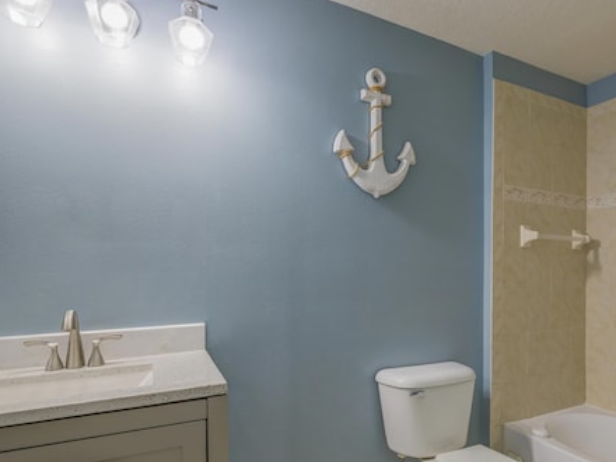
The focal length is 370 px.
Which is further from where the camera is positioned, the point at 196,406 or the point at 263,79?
the point at 263,79

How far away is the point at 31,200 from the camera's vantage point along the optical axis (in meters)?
1.28

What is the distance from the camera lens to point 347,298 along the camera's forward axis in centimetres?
164

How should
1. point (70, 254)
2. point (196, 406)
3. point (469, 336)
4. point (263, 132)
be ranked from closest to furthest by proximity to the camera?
point (196, 406), point (70, 254), point (263, 132), point (469, 336)

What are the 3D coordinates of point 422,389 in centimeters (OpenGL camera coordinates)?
(50, -69, -154)

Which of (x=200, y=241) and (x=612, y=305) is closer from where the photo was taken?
(x=200, y=241)

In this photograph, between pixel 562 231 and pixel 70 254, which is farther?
pixel 562 231

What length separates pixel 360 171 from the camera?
1.65 m

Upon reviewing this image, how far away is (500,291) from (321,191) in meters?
1.12

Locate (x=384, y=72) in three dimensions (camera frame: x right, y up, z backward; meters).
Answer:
(0.37, 0.75, -1.77)

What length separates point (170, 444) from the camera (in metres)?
0.93

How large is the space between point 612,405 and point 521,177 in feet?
4.78

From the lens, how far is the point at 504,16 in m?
1.67

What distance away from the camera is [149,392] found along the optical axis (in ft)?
3.03

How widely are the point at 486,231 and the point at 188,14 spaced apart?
1.64 metres

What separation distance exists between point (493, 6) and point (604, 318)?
186cm

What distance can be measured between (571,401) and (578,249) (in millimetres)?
922

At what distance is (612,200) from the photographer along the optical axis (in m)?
2.04

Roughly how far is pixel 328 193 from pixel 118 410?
1.07 m

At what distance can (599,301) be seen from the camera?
81.6 inches

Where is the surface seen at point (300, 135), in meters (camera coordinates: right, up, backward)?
(-0.02, 0.40, -1.60)

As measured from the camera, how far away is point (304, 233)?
5.21ft

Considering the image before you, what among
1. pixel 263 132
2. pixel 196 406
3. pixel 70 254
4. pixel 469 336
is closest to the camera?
pixel 196 406
